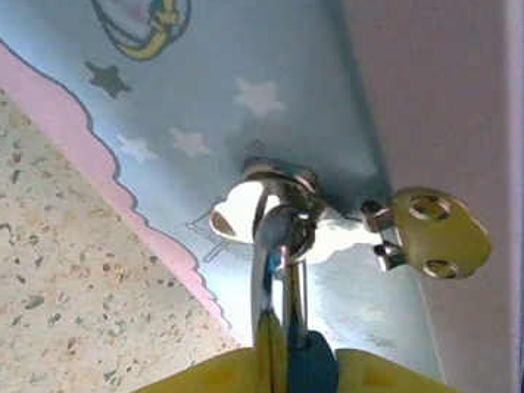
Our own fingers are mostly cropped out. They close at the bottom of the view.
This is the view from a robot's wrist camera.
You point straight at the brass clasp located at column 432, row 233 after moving 18 millimeters to the right and 29 millimeters up.
